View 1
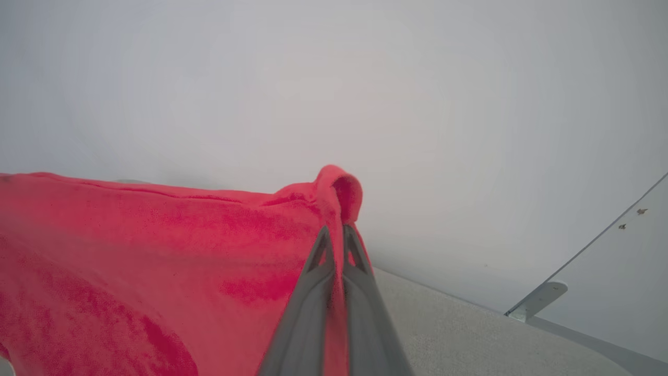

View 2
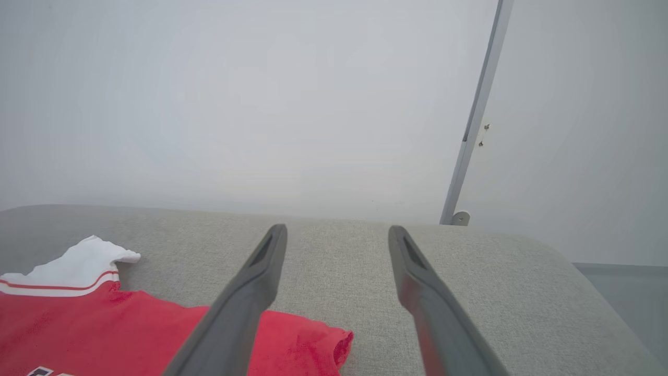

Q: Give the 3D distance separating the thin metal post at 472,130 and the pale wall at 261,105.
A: about 44.9 centimetres
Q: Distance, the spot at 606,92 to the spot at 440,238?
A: about 52.3 centimetres
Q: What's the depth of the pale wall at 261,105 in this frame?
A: about 51.3 centimetres
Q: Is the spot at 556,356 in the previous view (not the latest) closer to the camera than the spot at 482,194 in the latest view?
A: yes
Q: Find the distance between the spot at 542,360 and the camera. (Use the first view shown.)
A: about 33.5 centimetres
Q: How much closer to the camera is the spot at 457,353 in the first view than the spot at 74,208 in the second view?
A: 15.4 centimetres
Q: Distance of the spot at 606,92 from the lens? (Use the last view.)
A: about 52.5 centimetres
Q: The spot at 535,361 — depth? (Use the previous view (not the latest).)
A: about 33.3 centimetres
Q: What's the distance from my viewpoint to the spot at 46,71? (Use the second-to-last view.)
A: about 52.4 centimetres
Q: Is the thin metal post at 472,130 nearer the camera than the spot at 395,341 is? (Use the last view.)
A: no
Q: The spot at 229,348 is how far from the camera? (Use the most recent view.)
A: about 5.9 centimetres
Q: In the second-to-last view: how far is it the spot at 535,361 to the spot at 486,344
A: about 6.5 centimetres
